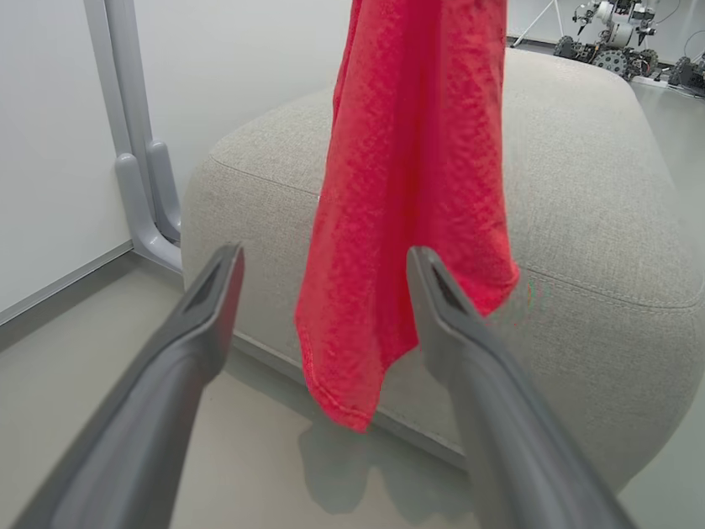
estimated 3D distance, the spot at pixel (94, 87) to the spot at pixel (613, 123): 76.7 cm
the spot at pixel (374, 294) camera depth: 27.5 cm
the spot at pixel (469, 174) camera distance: 23.3 cm
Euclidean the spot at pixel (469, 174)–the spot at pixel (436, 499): 44.5 cm
